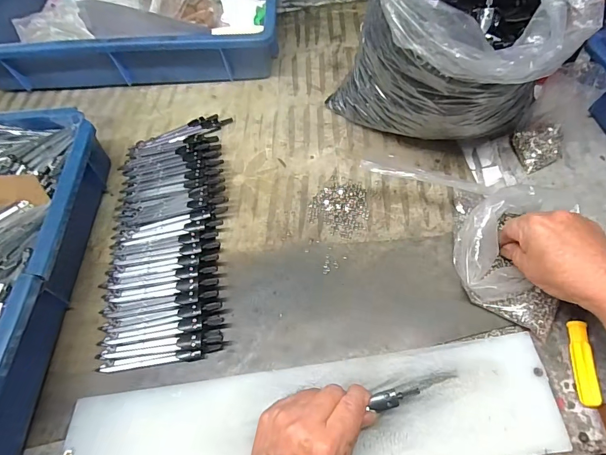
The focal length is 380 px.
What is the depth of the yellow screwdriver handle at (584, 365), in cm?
32.8
